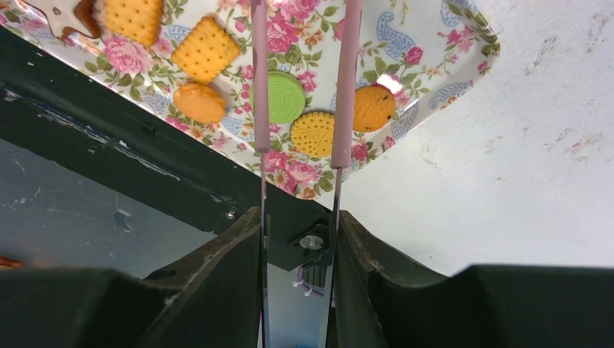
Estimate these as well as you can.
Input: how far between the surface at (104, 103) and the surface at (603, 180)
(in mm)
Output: My estimate is 476 mm.
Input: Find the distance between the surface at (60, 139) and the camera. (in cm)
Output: The surface at (60, 139) sits about 30.2 cm away.
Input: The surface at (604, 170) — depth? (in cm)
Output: Maybe 29.6 cm.
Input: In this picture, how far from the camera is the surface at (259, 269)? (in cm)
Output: Approximately 12.1 cm.
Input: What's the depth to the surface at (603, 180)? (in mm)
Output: The depth is 305 mm.
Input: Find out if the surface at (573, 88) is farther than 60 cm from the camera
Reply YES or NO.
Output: NO
